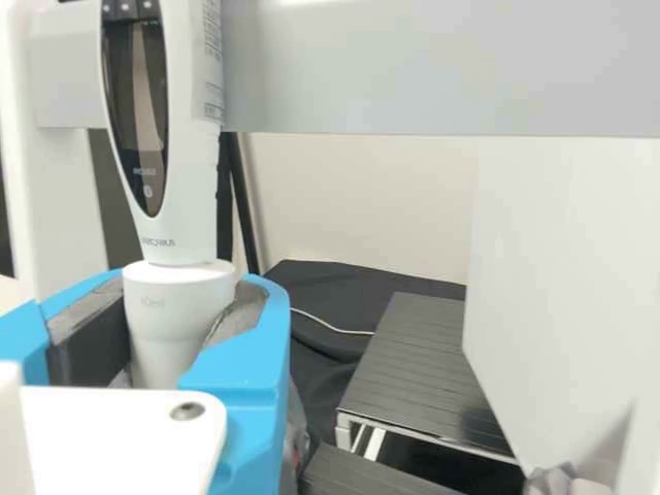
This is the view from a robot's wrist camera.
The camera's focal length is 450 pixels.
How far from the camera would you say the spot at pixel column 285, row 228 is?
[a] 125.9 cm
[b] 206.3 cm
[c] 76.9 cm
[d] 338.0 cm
[a] 125.9 cm
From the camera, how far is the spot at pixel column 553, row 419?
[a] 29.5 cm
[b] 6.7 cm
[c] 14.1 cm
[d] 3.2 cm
[a] 29.5 cm
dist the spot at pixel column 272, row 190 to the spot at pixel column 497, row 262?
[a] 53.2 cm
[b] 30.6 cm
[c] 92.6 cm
[c] 92.6 cm
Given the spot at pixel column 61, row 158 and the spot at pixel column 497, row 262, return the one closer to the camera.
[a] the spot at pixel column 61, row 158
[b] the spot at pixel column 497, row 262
[a] the spot at pixel column 61, row 158
